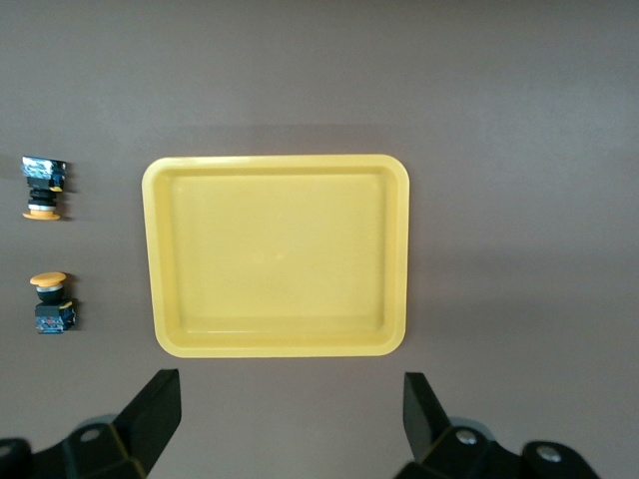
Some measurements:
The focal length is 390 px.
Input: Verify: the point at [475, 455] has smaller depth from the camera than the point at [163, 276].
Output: yep
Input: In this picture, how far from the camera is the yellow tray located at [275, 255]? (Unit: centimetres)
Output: roughly 52.1 centimetres
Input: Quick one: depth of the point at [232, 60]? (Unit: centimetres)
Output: roughly 48.0 centimetres
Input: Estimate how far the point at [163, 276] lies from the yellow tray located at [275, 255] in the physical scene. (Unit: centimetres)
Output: roughly 14.7 centimetres
